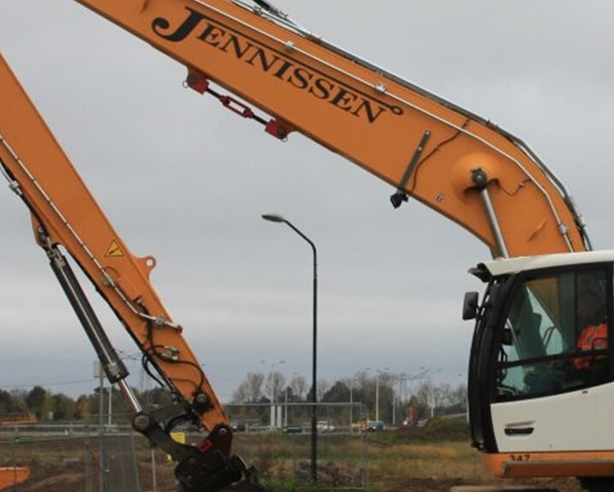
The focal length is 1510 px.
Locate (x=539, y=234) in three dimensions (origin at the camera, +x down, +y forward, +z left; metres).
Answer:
(-0.11, 14.34, -2.22)

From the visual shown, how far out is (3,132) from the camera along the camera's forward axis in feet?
49.2

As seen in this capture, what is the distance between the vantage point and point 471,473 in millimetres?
43217

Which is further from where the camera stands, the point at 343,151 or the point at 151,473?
the point at 151,473

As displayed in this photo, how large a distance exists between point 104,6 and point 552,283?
203 inches

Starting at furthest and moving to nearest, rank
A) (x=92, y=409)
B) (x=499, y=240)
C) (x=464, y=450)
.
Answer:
1. (x=92, y=409)
2. (x=464, y=450)
3. (x=499, y=240)

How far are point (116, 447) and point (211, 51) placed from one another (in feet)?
52.3

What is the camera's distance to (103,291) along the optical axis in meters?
15.0

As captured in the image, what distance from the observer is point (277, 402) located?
127 ft

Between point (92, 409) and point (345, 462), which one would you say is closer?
point (345, 462)

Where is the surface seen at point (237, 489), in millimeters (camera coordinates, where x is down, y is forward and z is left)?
(2333, 14634, 660)

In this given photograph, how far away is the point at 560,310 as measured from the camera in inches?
536

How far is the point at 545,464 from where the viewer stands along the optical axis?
1342cm

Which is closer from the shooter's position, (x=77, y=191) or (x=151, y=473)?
(x=77, y=191)

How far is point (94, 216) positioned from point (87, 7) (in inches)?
80.8

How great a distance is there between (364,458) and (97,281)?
23.6 metres

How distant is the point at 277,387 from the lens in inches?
2665

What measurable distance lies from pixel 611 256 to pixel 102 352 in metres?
5.06

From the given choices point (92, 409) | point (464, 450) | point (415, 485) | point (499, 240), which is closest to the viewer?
point (499, 240)

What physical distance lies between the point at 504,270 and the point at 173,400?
3.54m

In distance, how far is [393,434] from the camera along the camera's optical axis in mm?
73370

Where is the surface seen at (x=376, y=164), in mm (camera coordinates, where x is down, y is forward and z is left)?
(-787, 14513, -668)

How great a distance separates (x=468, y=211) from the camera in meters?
14.5
